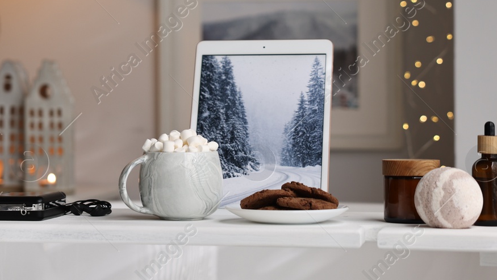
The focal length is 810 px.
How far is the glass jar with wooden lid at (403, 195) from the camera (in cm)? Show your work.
Edge pixels: (411, 159), (411, 223)
True span ≈ 8.2 cm
Span in the image = 223 − 159 = 64 px
Distance = focal length × true span / span in the image = 810 × 8.2 / 64 = 103.8 cm
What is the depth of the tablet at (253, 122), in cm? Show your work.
Edge pixels: (233, 40), (233, 203)
True span ≈ 26.2 cm
Span in the image = 203 − 40 = 163 px
Distance = focal length × true span / span in the image = 810 × 26.2 / 163 = 130.2 cm
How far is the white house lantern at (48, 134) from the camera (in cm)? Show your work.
Edge pixels: (49, 60), (48, 190)
True span ≈ 29.1 cm
Span in the image = √((49 − 48)² + (190 − 60)²) = 130 px
Distance = focal length × true span / span in the image = 810 × 29.1 / 130 = 181.3 cm
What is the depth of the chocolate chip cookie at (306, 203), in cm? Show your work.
Edge pixels: (275, 204), (337, 204)
True span ≈ 7.9 cm
Span in the image = 337 − 275 = 62 px
Distance = focal length × true span / span in the image = 810 × 7.9 / 62 = 103.2 cm
